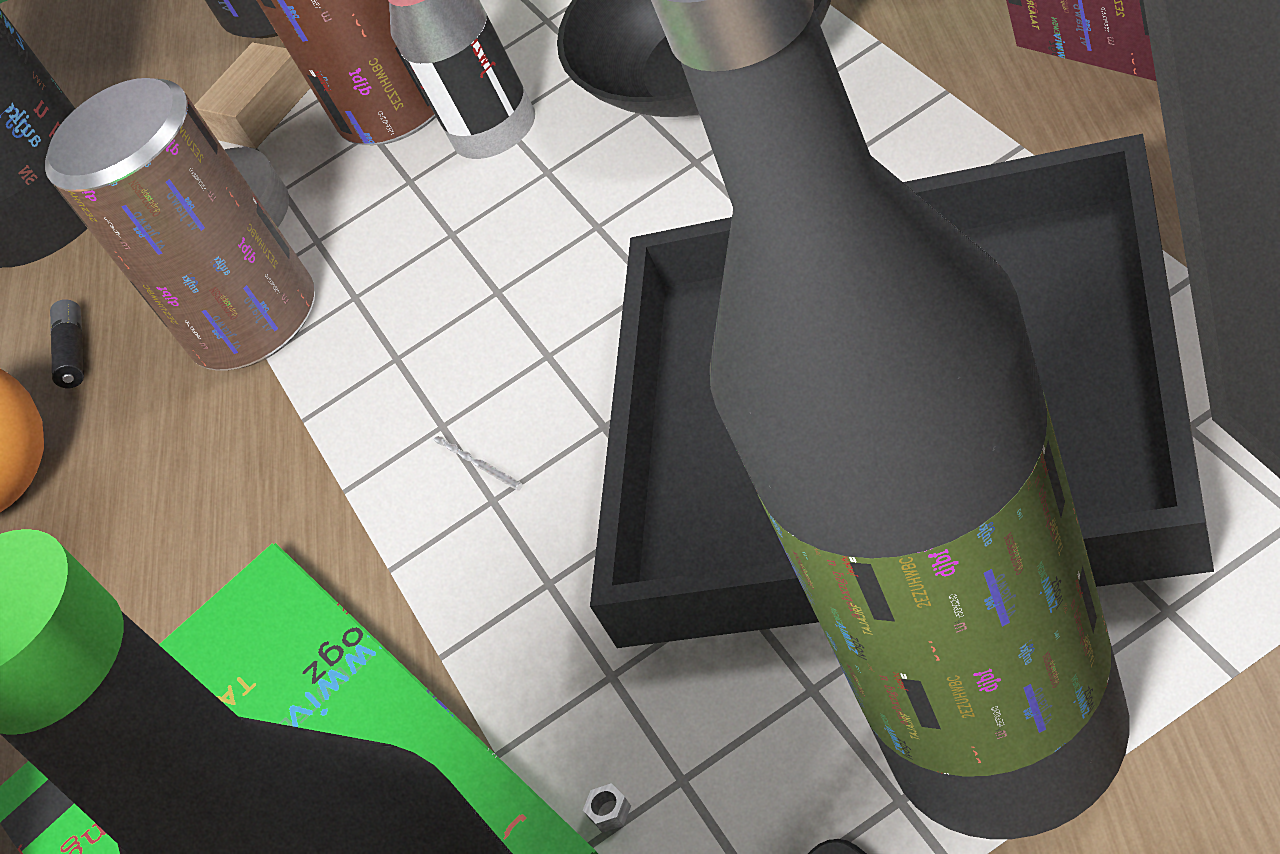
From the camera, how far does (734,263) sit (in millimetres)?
393

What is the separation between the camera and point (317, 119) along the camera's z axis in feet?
2.962

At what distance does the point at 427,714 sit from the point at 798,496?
250 mm

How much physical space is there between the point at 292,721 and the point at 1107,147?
0.368 m

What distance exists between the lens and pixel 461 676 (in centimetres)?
64.1

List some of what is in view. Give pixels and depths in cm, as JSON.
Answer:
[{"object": "bottle", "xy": [899, 441], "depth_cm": 39.4}, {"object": "nut", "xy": [599, 800], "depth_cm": 58.4}]

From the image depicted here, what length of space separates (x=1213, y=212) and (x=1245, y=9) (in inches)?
2.84

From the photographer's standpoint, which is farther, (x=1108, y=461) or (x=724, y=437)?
(x=724, y=437)

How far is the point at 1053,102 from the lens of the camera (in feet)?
2.382

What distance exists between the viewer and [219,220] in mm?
743

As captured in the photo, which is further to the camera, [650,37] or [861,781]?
[650,37]

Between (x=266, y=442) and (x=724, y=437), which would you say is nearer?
(x=724, y=437)

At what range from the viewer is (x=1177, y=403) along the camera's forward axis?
576 millimetres

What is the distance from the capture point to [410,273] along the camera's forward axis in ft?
2.618

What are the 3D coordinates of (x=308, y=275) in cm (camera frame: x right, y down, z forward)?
(-15.1, -6.9, 80.6)

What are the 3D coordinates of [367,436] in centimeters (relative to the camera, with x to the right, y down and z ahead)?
(-11.4, 0.4, 73.9)

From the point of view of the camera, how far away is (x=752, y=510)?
25.19 inches

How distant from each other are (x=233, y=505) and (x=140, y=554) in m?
0.044
